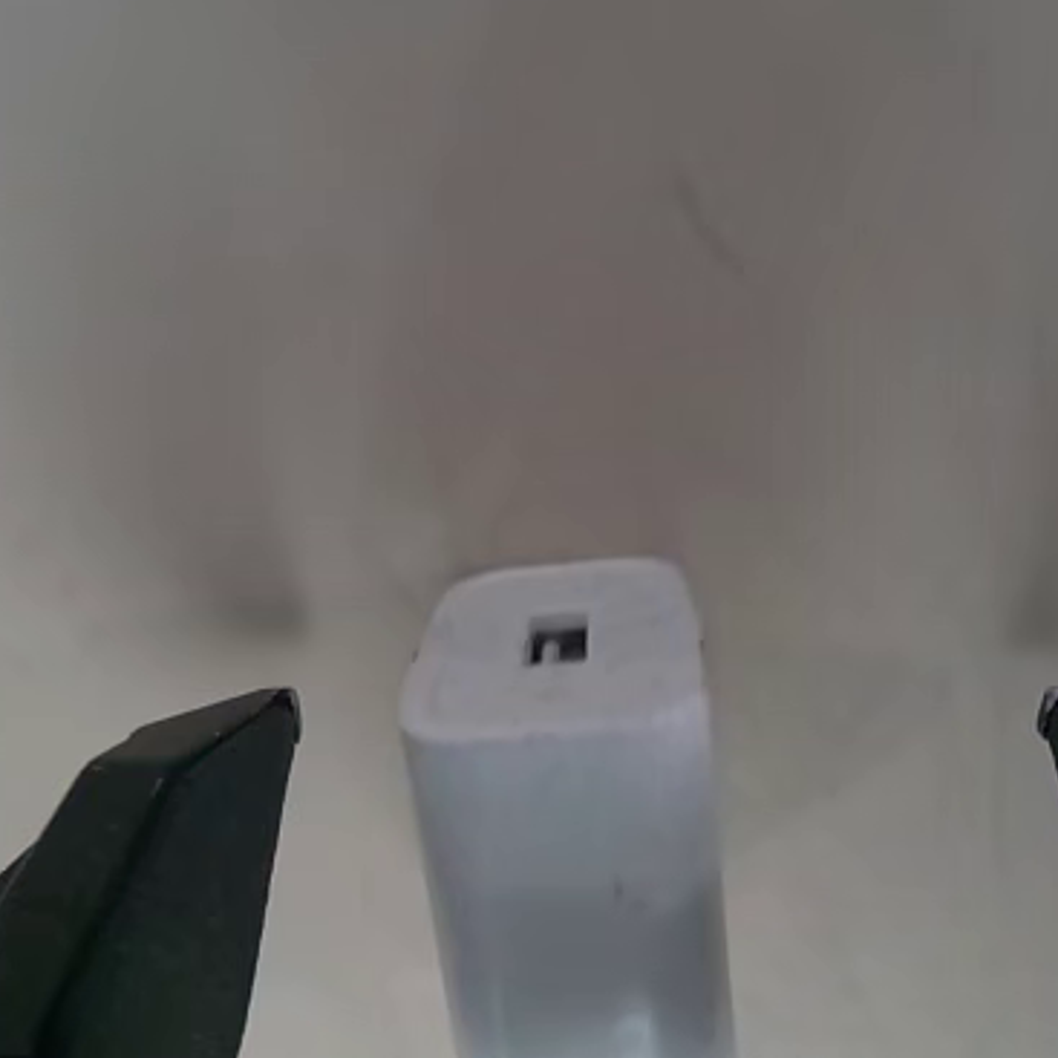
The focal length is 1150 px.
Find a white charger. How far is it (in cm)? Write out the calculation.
Position in the image: (578, 918)
Opposite edges: (434, 923), (722, 880)
Span in pixels = √((722 - 434)² + (923 - 880)²) = 291 px
Actual span ≈ 2.5 cm
Depth = focal length · actual span / span in pixels = 1150 · 2.5 / 291 = 9.9 cm
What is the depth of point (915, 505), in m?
0.11
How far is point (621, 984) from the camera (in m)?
0.10
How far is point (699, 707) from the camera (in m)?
0.09
